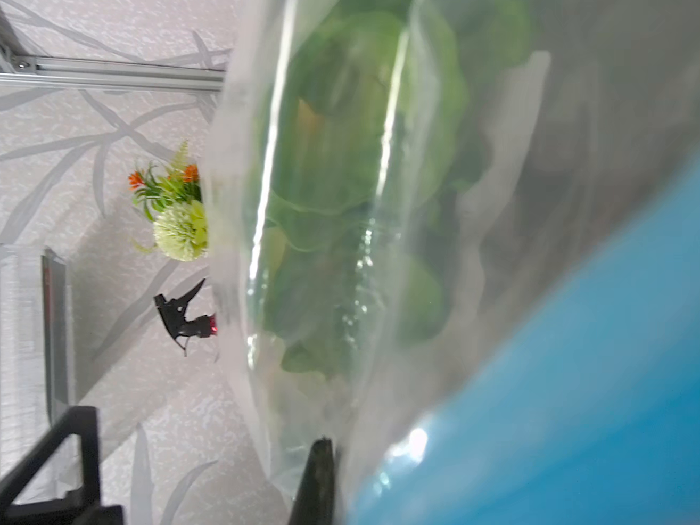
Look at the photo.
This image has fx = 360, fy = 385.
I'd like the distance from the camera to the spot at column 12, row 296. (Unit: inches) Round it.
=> Around 18 in.
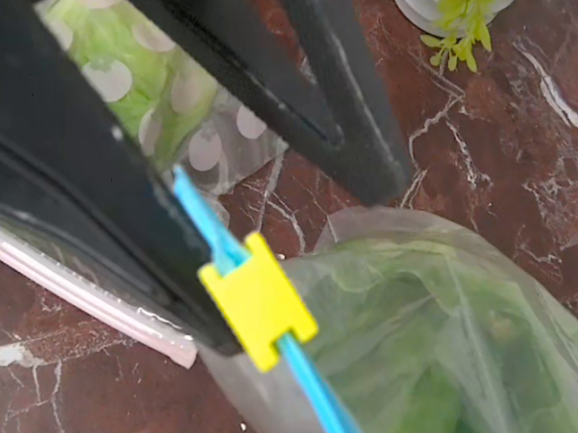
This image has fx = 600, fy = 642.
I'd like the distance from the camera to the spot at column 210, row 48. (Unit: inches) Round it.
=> Around 5 in.
